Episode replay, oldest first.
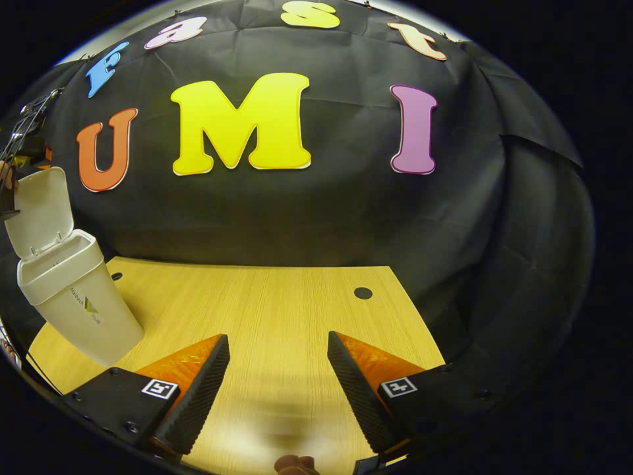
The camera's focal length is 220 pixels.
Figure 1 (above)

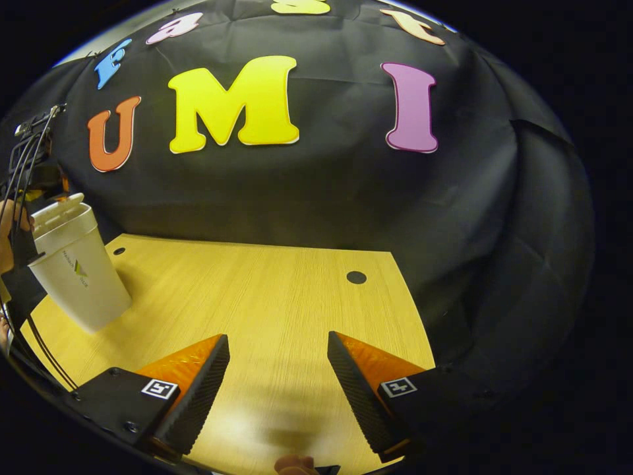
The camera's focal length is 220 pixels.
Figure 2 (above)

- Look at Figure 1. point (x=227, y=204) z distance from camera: 0.50m.
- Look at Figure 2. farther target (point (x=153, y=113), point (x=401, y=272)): Point (x=401, y=272).
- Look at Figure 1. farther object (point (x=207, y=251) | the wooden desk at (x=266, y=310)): Point (x=207, y=251).
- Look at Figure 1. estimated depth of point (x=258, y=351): 0.36m.
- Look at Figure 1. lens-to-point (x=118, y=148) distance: 0.36m.
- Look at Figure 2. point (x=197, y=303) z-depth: 0.40m.
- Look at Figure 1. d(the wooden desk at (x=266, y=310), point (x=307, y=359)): 0.18m.
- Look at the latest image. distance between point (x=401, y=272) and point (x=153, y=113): 0.98m.
